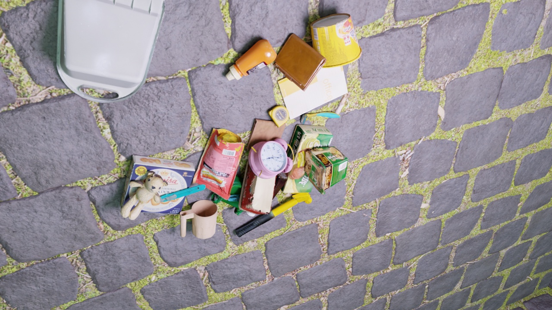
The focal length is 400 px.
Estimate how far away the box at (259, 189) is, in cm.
124.7
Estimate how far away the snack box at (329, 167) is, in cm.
125.8
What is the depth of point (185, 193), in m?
1.200
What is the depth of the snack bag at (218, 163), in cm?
120.4
